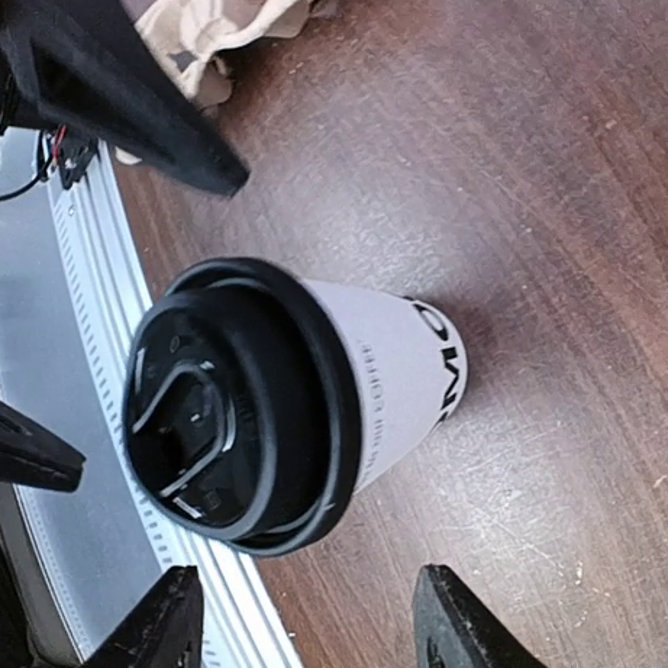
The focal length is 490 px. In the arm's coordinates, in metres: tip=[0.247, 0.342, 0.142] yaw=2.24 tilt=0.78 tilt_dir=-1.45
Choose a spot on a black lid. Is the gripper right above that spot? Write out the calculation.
Black lid: at (242, 406)
Spot straight below the gripper: (508, 447)
Offset right in the picture ≈ -0.026 m
Offset up in the picture ≈ 0.036 m
Picture right, in the arm's axes = (cos(yaw), sin(yaw)) = (cos(2.24), sin(2.24)) = (-0.620, 0.784)
Picture up, in the arm's axes = (-sin(yaw), cos(yaw)) = (-0.784, -0.620)
Move = offset right * picture right + offset up * picture up = -0.026 * (-0.620, 0.784) + 0.036 * (-0.784, -0.620) = (-0.012, -0.043) m
New position = tip + move = (0.247, 0.342) + (-0.012, -0.043) = (0.235, 0.299) m
Length of the move = sqrt((-0.012)^2 + (-0.043)^2) = 0.045 m
Lined up (within 0.02 m)? 0.045 >= 0.02, so no
